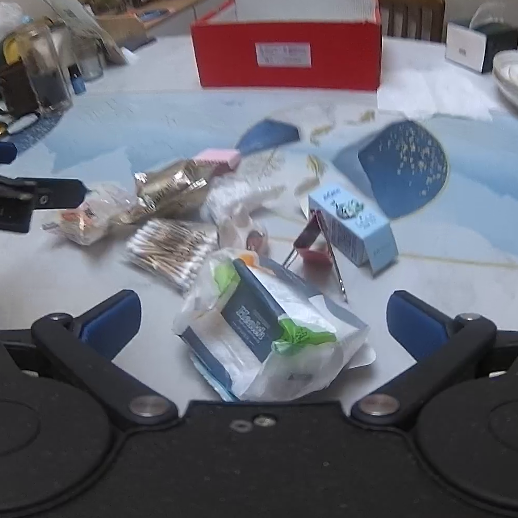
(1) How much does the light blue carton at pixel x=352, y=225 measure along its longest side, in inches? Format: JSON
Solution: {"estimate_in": 3.6}
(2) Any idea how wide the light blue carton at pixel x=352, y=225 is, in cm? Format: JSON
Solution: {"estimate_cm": 4.7}
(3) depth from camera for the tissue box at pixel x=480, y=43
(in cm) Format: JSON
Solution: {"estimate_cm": 54.9}
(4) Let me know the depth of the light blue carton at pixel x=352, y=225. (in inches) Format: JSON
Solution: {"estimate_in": 11.8}
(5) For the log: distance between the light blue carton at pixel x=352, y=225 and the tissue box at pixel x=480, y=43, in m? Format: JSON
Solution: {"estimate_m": 0.485}
